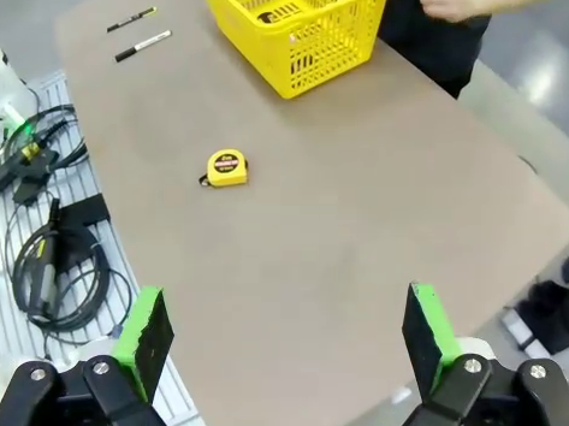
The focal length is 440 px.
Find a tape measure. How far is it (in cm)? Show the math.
Location: (227, 165)
Edges: (207, 168), (247, 168)
Size in pixels = 247 - 207 = 40 px
Physical size ≈ 6.3 cm
Depth = focal length · physical size / size in pixels = 440 · 6.3 / 40 = 69.3 cm
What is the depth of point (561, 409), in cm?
7.0
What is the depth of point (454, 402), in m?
0.079
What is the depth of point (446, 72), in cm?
95.6
